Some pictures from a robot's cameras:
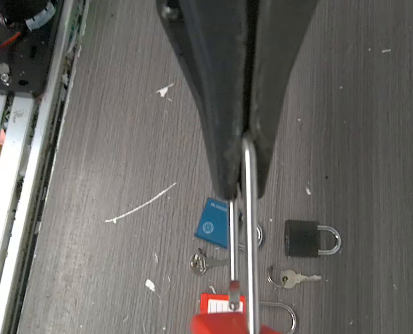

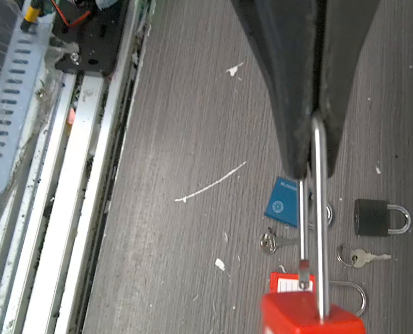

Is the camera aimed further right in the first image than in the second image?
Yes.
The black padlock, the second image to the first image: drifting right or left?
Left.
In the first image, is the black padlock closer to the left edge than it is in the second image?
Yes.
